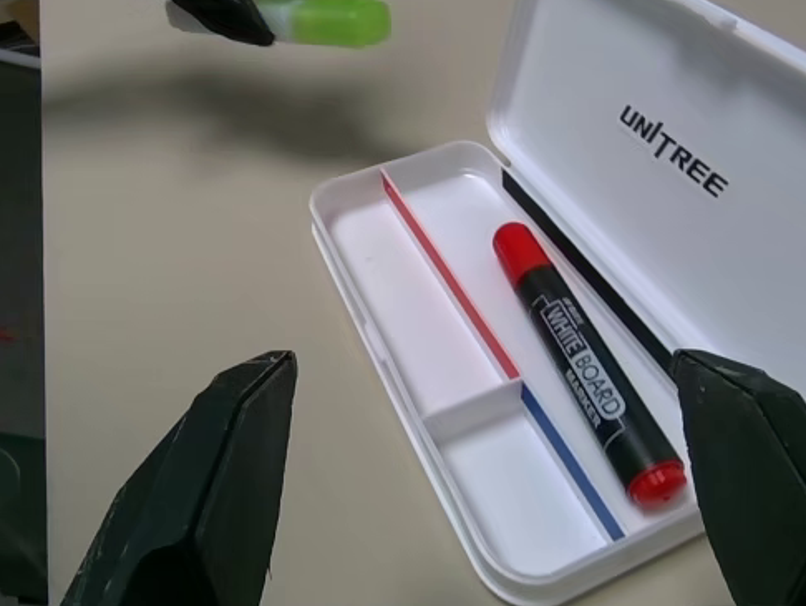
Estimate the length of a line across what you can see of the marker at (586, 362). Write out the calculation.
Real size ≈ 1.6 cm
Endpoints: (563, 376), (608, 350)
Size in the image = √((608 − 563)² + (376 − 350)²) = 52 px
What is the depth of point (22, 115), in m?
1.972
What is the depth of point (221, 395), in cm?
9.8
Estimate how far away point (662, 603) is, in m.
0.170
